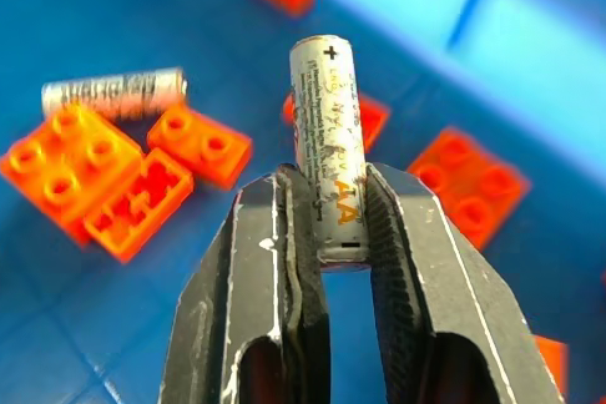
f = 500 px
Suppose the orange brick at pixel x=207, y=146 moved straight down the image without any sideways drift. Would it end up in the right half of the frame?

No

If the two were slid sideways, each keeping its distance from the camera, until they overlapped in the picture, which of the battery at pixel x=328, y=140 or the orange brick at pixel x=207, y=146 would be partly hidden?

The orange brick

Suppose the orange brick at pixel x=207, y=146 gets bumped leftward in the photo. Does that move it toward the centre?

No

